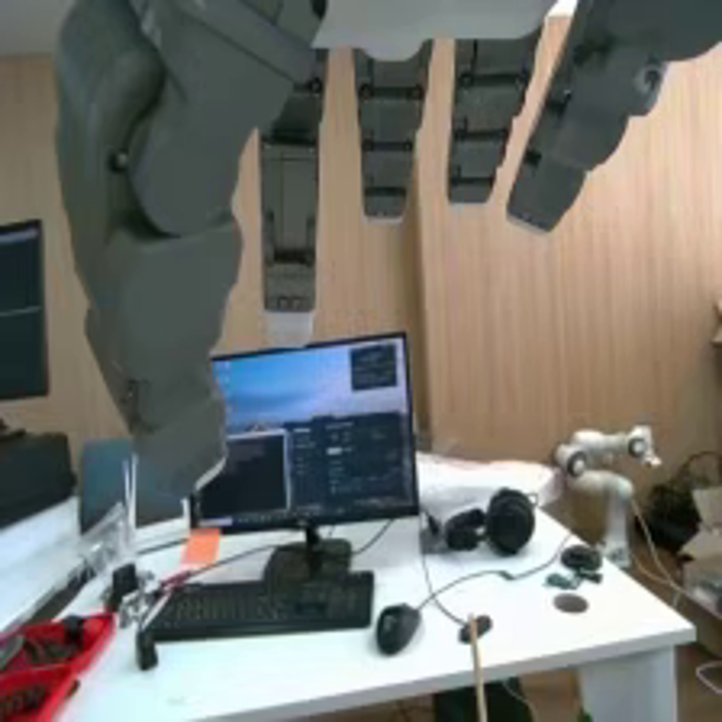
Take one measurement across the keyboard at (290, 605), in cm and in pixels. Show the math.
Actual span: about 43.1 cm
Edge pixels: (158, 614), (370, 601)
Apparent span = sqrt((370 - 158)^2 + (614 - 601)^2) = 212 px
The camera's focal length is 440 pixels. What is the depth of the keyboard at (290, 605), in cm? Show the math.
Depth = focal length * actual span / apparent span = 440 * 43.1 / 212 = 89.5 cm
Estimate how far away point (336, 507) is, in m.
1.03
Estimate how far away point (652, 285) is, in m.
2.83
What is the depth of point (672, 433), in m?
2.84
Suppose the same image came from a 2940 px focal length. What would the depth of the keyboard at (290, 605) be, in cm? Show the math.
Depth = focal length * actual span / apparent span = 2940 * 43.1 / 212 = 597.7 cm
